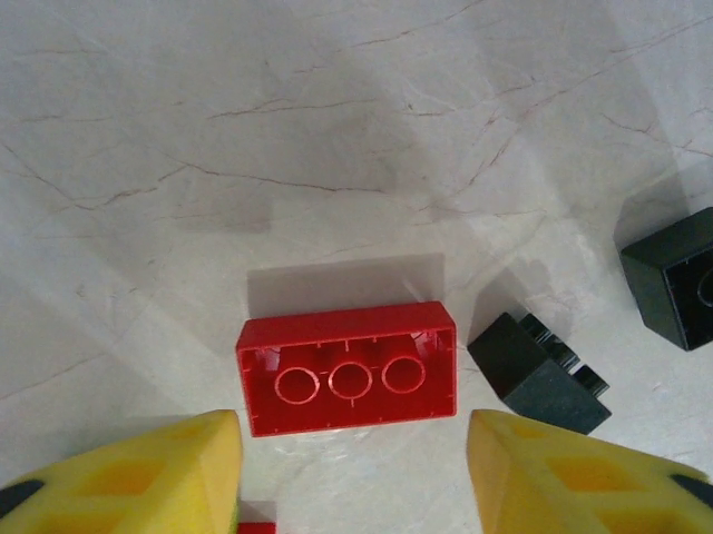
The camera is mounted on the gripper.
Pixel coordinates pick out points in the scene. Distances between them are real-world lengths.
distance from the spot at pixel 291,265 to the spot at pixel 23,144 is roughly 3.3 inches
In this image, the depth of the spot at pixel 182,148 is roughly 5.1 inches.
From the viewpoint of this photo, the spot at pixel 291,265 is 5.6 inches away.
Along the camera's viewing axis, the spot at pixel 23,144 is 4.9 inches out.
Comparing how far the spot at pixel 184,241 and the spot at pixel 46,460 are from the camera, the nearer is the spot at pixel 184,241.
The spot at pixel 58,353 and the spot at pixel 184,241 are 2.4 inches apart.
The distance of the spot at pixel 325,357 from the spot at pixel 46,460 is about 4.5 inches.
The spot at pixel 58,353 is at a depth of 5.8 inches.
